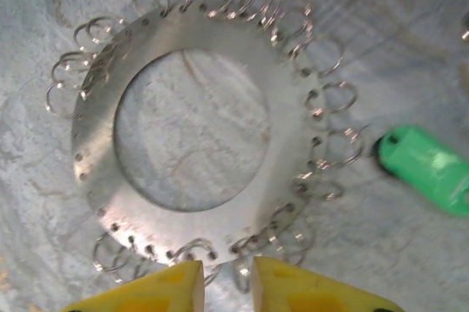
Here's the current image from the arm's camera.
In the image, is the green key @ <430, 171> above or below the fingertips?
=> In the image, the green key @ <430, 171> is above the fingertips.
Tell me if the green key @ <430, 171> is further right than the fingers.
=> Yes.
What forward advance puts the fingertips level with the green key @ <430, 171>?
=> 54 mm ahead.
